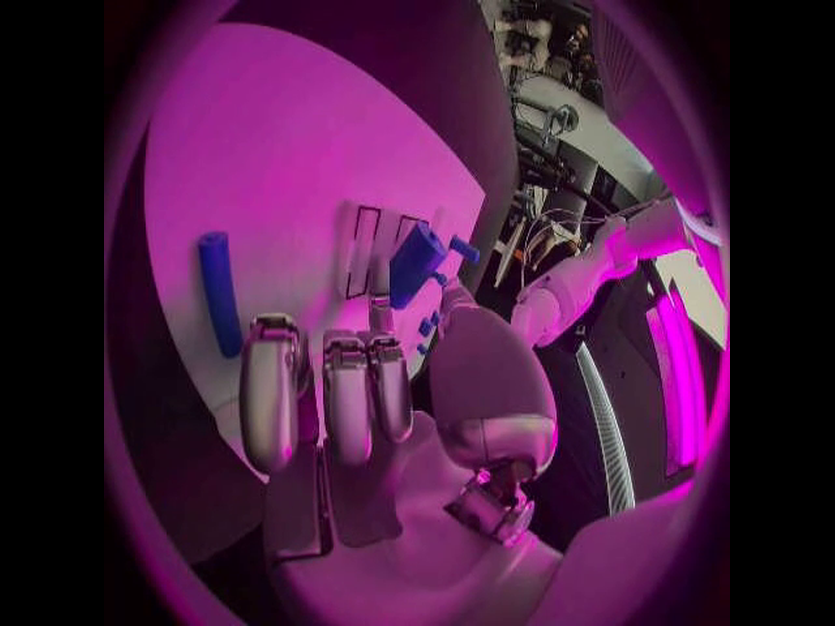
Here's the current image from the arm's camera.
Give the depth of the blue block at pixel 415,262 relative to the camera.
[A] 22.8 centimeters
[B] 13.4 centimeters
[B] 13.4 centimeters
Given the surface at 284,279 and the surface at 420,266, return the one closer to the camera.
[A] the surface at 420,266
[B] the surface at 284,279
[B] the surface at 284,279
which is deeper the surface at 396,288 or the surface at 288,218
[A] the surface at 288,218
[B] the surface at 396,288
[B] the surface at 396,288
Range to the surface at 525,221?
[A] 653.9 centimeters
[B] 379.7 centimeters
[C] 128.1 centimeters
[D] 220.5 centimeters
[C] 128.1 centimeters
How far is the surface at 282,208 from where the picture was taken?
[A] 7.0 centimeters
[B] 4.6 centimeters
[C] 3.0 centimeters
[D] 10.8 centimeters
[A] 7.0 centimeters
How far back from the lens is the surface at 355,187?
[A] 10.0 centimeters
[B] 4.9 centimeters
[A] 10.0 centimeters
